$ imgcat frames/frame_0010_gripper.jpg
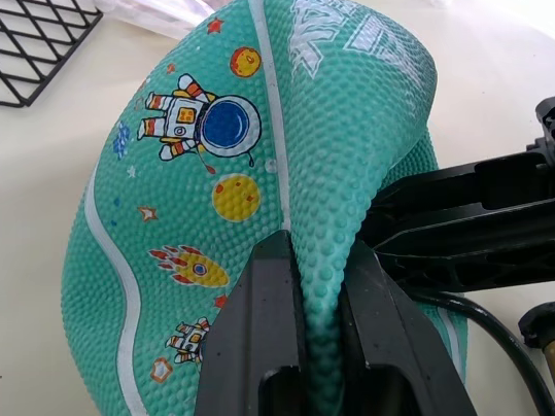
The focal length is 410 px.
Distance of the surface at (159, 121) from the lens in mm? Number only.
117

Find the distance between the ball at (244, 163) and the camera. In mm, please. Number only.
112

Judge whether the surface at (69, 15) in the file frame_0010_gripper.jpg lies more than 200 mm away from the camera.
yep

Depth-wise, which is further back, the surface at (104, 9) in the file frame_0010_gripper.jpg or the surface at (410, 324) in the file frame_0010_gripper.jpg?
surface at (104, 9) in the file frame_0010_gripper.jpg

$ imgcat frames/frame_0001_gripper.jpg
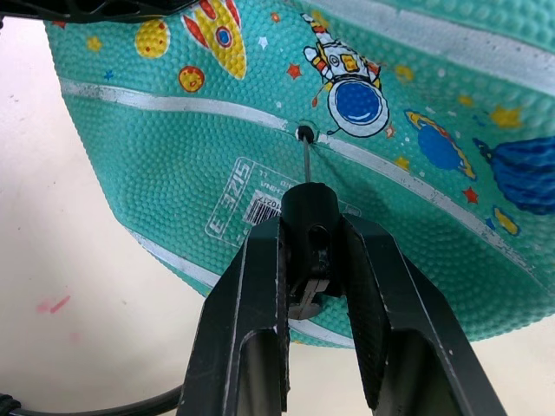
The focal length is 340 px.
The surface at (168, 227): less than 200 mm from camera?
yep

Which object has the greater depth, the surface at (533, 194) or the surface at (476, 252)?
surface at (476, 252)

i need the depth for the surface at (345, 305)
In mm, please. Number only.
102

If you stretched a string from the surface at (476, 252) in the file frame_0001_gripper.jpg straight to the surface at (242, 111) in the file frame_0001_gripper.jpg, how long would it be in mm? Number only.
86

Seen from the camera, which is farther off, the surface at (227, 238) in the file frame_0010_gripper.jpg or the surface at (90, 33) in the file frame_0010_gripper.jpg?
surface at (90, 33) in the file frame_0010_gripper.jpg

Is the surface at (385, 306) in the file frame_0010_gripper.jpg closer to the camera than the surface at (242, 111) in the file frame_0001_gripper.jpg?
yep

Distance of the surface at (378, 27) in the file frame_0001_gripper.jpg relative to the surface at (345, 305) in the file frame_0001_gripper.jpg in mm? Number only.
74

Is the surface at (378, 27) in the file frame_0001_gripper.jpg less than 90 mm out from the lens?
yep

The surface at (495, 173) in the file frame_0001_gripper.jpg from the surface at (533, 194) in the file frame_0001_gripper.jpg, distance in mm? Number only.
8

